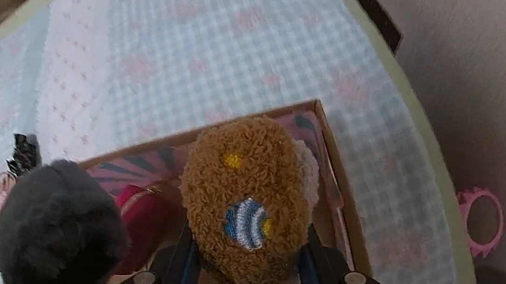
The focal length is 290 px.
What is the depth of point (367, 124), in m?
0.300
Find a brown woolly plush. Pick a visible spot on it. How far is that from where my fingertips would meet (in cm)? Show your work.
Where the fingertips would meet: at (249, 231), depth ≈ 12.9 cm
Brown woolly plush: at (246, 202), depth ≈ 9.6 cm
Ahead = object depth − fingertip depth = 9.6 − 12.9 = -3.3 cm
Right of the fingertips ≈ -0.1 cm
Down from the fingertips ≈ -2.0 cm
Distance = √(ahead² + right² + down²) = √((-3.3)² + (-0.1)² + (-2.0)²) = 3.9 cm
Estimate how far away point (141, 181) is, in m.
0.297
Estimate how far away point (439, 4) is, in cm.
35.1
